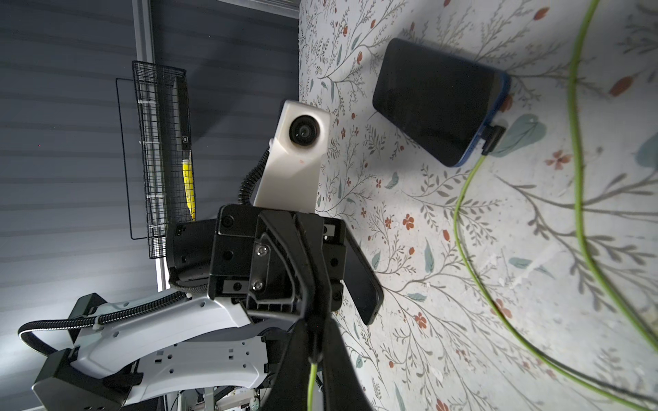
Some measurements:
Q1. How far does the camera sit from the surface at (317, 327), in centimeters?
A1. 8.8

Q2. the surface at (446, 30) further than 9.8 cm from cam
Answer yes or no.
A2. Yes

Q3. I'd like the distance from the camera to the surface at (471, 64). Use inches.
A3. 6.8

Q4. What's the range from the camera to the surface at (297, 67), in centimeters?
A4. 68.6

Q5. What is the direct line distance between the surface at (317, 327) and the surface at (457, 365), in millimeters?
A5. 187

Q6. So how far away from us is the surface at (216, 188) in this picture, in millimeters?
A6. 663

